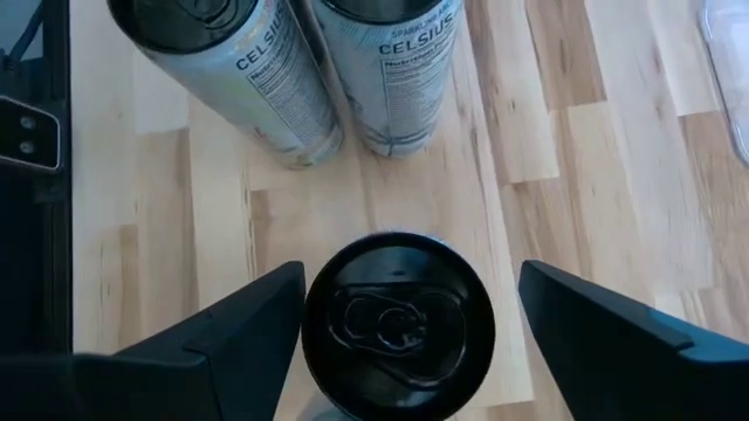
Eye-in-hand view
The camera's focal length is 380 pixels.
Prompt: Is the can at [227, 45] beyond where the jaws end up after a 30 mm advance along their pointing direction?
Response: yep

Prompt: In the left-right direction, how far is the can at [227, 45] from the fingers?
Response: Probably 62 mm to the left.

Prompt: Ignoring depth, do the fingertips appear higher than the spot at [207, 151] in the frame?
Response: Nope.

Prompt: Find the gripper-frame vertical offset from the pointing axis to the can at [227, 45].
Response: Roughly 63 mm up.

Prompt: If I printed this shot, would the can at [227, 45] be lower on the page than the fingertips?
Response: Nope.

